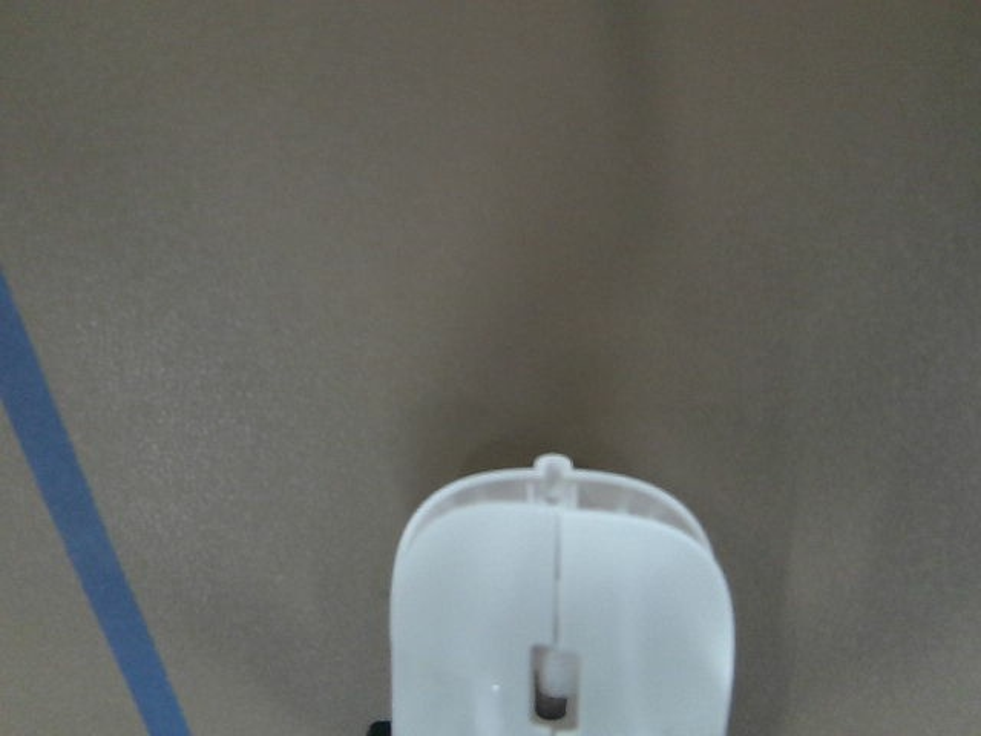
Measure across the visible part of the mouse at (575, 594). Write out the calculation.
Actual size ~ 6.1 cm
Endpoints: (390, 594), (730, 594)
Size in pixels = 730 - 390 = 340 px
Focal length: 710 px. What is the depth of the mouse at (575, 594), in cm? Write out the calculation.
Depth = focal length * actual size / size in pixels = 710 * 6.1 / 340 = 12.7 cm
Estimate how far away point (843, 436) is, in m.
0.12
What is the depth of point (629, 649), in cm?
12.7
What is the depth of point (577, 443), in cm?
12.7
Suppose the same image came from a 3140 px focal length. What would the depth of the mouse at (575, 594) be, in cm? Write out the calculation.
Depth = focal length * actual size / size in pixels = 3140 * 6.1 / 340 = 56.3 cm
